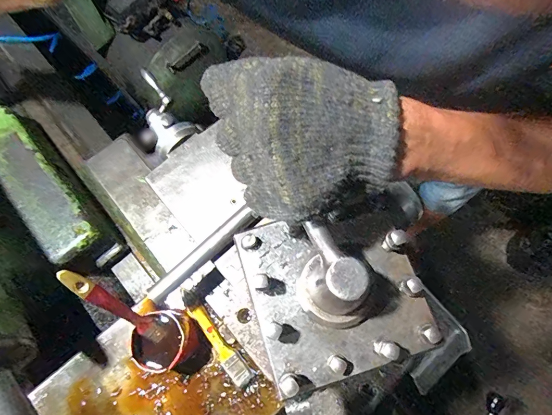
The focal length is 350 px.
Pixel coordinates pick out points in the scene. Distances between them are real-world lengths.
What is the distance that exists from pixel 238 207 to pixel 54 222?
284 millimetres

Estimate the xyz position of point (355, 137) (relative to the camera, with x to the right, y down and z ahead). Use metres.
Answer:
(0.048, -0.042, 0.210)

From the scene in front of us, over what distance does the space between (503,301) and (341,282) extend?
1.326m

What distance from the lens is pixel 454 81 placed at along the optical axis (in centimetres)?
29.0

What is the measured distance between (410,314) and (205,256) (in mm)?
215

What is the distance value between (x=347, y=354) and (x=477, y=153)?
7.05 inches

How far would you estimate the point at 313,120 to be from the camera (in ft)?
0.654

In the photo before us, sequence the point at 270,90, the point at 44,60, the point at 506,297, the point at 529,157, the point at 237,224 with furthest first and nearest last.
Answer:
the point at 506,297, the point at 44,60, the point at 237,224, the point at 529,157, the point at 270,90

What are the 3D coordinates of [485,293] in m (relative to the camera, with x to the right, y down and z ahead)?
(0.774, 0.317, 1.286)

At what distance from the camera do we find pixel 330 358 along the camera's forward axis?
269 millimetres

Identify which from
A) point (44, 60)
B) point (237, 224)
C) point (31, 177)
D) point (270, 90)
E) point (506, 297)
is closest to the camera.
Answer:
point (270, 90)

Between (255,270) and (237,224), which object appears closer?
(255,270)

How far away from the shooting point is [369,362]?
0.272 m

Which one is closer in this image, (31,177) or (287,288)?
(287,288)

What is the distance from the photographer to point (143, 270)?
22.62 inches

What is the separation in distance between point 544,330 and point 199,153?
1400 millimetres

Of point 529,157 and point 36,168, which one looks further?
point 36,168

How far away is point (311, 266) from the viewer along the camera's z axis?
28.4 cm

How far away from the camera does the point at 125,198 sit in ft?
1.788

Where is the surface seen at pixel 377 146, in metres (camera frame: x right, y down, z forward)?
(0.062, -0.037, 0.213)

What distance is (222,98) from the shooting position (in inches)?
8.58

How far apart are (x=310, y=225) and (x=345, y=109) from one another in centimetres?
7.8

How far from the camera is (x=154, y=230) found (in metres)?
0.524
